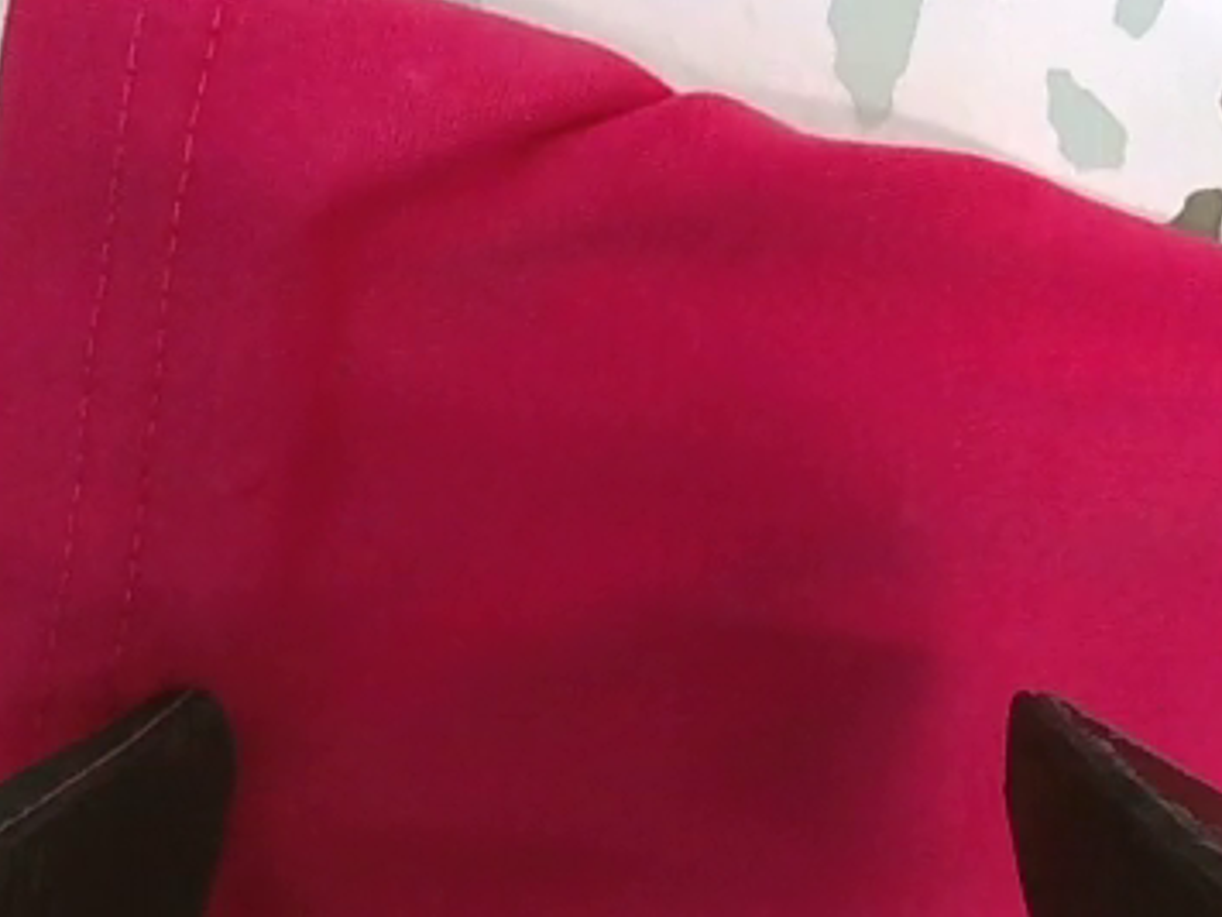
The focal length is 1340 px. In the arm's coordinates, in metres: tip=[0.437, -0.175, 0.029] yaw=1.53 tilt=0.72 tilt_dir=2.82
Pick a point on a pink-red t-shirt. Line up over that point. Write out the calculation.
Pink-red t-shirt: at (612, 472)
Where the gripper would land: (599, 704)
Error right in the image ≈ 0.002 m
Error up in the image ≈ 0.027 m
Image right, in the arm's axes = (cos(yaw), sin(yaw)) = (cos(1.53), sin(1.53)) = (0.041, 0.999)
Image up, in the arm's axes = (-sin(yaw), cos(yaw)) = (-0.999, 0.041)
Move = error right × image right + error up × image up = 0.002 × (0.041, 0.999) + 0.027 × (-0.999, 0.041) = (-0.027, 0.003) m
Target = tip + move = (0.437, -0.175) + (-0.027, 0.003) = (0.410, -0.172) m
Length of the move = √((-0.027)² + 0.003²) = 0.027 m
Already lined up (within 0.02 m)? 0.027 ≥ 0.02, so no
